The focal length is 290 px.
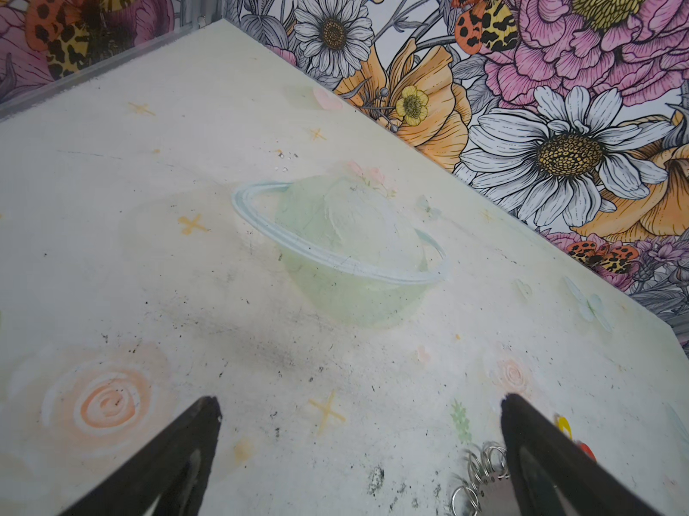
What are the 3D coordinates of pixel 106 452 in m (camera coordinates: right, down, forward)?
(-0.132, 0.102, 0.174)

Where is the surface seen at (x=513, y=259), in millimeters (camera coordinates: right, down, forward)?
(288, 1, 476)

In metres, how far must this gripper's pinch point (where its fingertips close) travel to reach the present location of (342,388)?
0.162

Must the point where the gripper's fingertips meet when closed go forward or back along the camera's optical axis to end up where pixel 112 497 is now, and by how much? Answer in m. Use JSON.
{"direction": "back", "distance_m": 0.032}

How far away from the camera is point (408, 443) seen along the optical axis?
0.249 m

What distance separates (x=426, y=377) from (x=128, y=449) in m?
0.233

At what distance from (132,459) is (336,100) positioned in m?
0.494

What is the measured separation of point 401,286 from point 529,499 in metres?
0.257

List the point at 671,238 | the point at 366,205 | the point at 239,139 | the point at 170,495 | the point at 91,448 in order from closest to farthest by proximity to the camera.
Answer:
the point at 170,495 < the point at 91,448 < the point at 239,139 < the point at 366,205 < the point at 671,238

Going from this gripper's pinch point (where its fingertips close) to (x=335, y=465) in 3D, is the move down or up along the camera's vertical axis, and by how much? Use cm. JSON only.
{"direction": "down", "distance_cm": 9.4}

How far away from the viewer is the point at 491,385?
321mm

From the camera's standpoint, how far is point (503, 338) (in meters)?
0.367

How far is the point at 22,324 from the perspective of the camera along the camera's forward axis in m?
0.185

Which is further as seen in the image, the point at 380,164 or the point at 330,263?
the point at 380,164

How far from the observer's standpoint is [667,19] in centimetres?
34.4

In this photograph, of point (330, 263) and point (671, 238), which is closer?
point (330, 263)

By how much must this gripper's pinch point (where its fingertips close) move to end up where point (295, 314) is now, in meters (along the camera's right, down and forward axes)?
(-0.047, -0.002, 0.166)

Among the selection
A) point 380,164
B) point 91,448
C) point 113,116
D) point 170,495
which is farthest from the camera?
point 380,164

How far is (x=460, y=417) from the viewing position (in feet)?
0.927

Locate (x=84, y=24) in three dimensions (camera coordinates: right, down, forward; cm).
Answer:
(-27.6, -23.3, 31.7)

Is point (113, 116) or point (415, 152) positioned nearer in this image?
point (113, 116)

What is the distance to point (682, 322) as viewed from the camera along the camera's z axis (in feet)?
2.203

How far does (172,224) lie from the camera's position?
0.833 ft

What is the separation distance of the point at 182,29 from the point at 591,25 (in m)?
0.600

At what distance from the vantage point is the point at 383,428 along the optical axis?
0.246 metres

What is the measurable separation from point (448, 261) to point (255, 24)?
47.8 centimetres

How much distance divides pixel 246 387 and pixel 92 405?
8.5 centimetres
